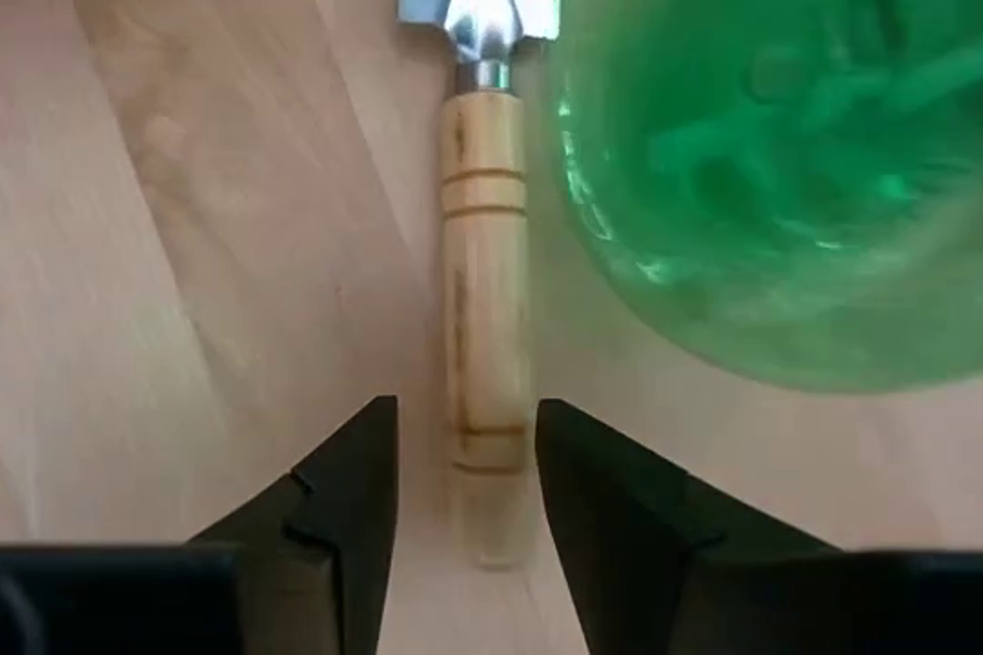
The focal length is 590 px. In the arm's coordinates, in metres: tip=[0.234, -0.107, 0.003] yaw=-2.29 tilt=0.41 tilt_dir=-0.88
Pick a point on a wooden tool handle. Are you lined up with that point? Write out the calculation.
Wooden tool handle: at (488, 328)
Going straight down, the gripper lands at: (473, 421)
Offset right in the picture: about 0.003 m
Offset up in the picture: about 0.017 m
Picture right, in the arm's axes = (cos(yaw), sin(yaw)) = (cos(-2.29), sin(-2.29)) = (-0.659, -0.752)
Picture up, in the arm's axes = (-sin(yaw), cos(yaw)) = (0.752, -0.659)
Move = offset right * picture right + offset up * picture up = 0.003 * (-0.659, -0.752) + 0.017 * (0.752, -0.659) = (0.011, -0.013) m
New position = tip + move = (0.234, -0.107) + (0.011, -0.013) = (0.245, -0.120) m
Length of the move = sqrt(0.011^2 + (-0.013)^2) = 0.017 m
Lined up (within 0.02 m)? 0.017 < 0.02, so yes
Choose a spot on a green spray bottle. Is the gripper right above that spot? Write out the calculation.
Green spray bottle: at (750, 164)
Going straight down, the gripper lands at: (473, 421)
Offset right in the picture: about 0.060 m
Offset up in the picture: about 0.053 m
Picture right, in the arm's axes = (cos(yaw), sin(yaw)) = (cos(-2.29), sin(-2.29)) = (-0.659, -0.752)
Picture up, in the arm's axes = (-sin(yaw), cos(yaw)) = (0.752, -0.659)
Move = offset right * picture right + offset up * picture up = 0.060 * (-0.659, -0.752) + 0.053 * (0.752, -0.659) = (0.000, -0.080) m
New position = tip + move = (0.234, -0.107) + (0.000, -0.080) = (0.234, -0.187) m
Length of the move = sqrt(0.000^2 + (-0.080)^2) = 0.080 m
Lined up (within 0.02 m)? 0.080 >= 0.02, so no
